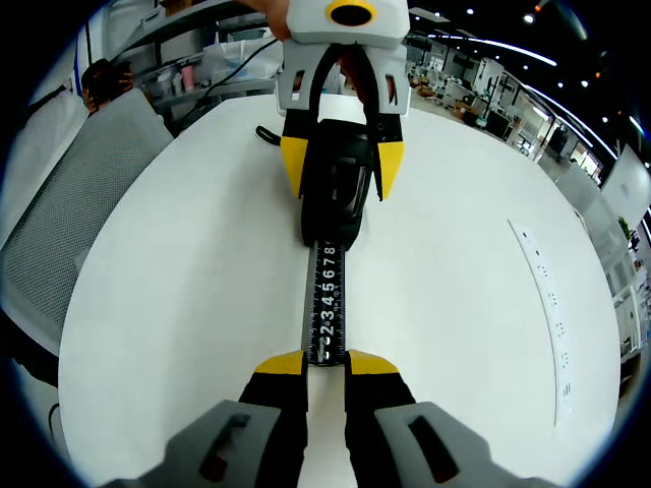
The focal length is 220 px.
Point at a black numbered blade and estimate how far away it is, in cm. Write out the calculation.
Position in the image: (327, 319)
Edge pixels: (309, 303), (344, 303)
Span in the image = 344 − 309 = 35 px
Physical span ≈ 2.2 cm
Depth = focal length × physical span / span in the image = 220 × 2.2 / 35 = 13.8 cm
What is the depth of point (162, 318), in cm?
12.4
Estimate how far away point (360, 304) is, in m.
0.15
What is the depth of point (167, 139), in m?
0.29
